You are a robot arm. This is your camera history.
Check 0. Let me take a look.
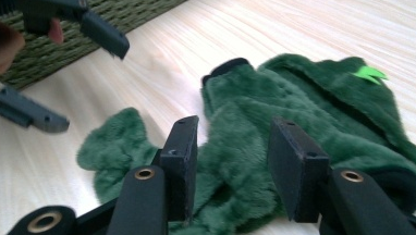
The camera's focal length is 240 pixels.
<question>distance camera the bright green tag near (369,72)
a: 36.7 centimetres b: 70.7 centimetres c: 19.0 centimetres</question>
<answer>c</answer>
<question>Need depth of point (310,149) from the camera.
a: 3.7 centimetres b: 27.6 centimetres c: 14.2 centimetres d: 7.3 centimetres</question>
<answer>d</answer>
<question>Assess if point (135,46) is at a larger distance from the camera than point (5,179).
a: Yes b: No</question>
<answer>a</answer>
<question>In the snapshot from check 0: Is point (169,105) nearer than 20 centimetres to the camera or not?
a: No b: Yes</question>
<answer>a</answer>
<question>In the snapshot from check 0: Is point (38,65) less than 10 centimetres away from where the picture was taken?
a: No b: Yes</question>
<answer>a</answer>
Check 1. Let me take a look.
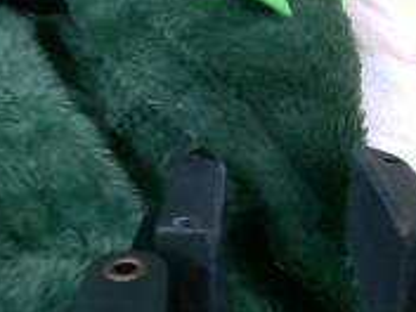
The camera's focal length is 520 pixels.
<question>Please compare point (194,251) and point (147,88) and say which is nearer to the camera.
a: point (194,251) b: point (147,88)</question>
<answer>a</answer>
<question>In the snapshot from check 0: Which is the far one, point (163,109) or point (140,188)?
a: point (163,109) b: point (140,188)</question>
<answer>a</answer>
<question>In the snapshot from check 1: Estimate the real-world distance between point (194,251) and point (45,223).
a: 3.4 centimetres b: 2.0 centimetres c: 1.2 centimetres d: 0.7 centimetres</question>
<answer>a</answer>
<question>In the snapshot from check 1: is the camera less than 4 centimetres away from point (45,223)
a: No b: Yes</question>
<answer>a</answer>
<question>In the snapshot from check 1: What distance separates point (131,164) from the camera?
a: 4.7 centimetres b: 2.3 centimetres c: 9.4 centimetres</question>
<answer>c</answer>
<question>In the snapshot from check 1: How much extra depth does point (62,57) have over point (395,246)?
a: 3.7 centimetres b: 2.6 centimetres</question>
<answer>a</answer>
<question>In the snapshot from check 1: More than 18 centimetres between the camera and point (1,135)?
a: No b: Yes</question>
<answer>a</answer>
